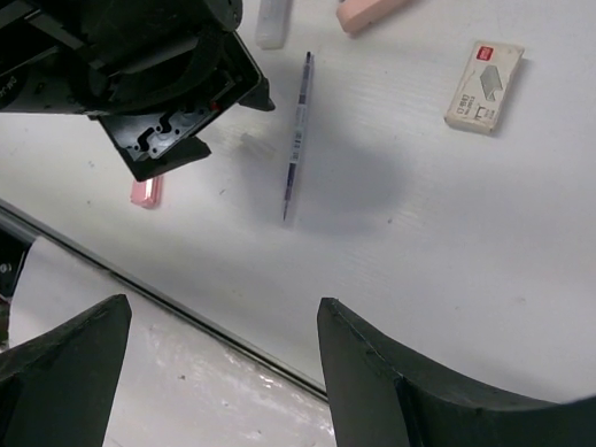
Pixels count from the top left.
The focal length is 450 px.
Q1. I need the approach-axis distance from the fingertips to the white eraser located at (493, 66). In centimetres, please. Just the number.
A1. 20.0

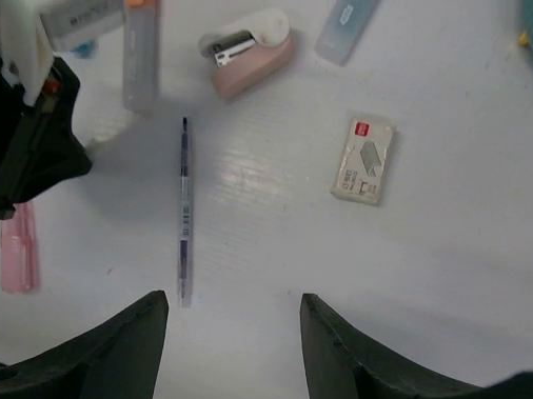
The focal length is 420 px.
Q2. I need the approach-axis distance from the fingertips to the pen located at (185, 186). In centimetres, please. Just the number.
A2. 15.6

